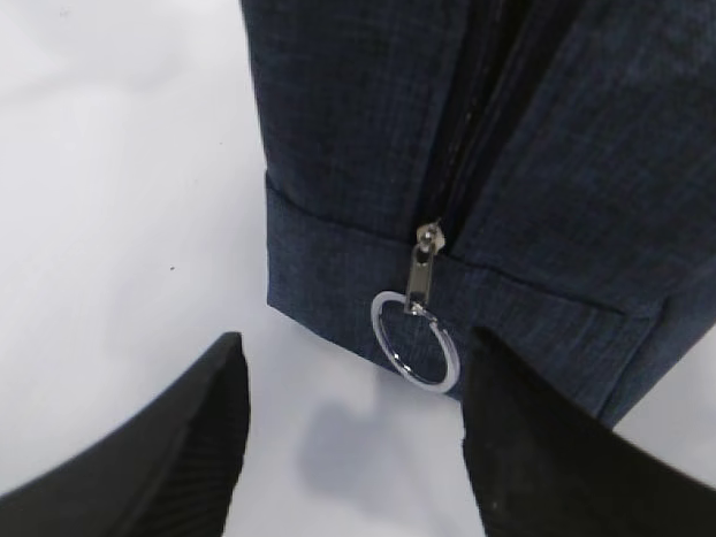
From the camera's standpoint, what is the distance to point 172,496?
75 mm

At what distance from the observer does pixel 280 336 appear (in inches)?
8.91

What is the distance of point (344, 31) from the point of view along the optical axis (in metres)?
0.095

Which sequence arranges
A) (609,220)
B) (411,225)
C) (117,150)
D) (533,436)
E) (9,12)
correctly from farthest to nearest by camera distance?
1. (9,12)
2. (117,150)
3. (411,225)
4. (609,220)
5. (533,436)

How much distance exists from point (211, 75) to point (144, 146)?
0.060 m

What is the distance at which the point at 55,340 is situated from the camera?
0.234 meters

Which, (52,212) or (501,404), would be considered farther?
(52,212)

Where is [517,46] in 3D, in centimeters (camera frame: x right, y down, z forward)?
(2.4, -3.4, 8.5)

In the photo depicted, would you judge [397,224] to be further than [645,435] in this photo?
No

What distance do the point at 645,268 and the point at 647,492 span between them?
53mm

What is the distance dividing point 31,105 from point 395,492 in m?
0.285

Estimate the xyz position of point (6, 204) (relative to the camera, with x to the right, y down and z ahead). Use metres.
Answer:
(-0.172, -0.032, 0.277)

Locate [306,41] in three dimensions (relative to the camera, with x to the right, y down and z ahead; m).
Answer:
(-0.009, -0.040, 0.099)

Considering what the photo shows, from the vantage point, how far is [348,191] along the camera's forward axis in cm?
12.4

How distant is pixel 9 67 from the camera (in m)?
0.338

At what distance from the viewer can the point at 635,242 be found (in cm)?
10.2

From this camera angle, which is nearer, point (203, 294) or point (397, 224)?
point (397, 224)

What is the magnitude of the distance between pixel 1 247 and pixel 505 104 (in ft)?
0.835

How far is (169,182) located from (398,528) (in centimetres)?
18.7

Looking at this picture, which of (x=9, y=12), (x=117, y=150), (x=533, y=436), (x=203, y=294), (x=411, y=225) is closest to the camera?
(x=533, y=436)

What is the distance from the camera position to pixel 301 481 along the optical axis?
0.196 meters

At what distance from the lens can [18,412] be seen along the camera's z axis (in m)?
0.219

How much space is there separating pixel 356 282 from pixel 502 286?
4.0 cm
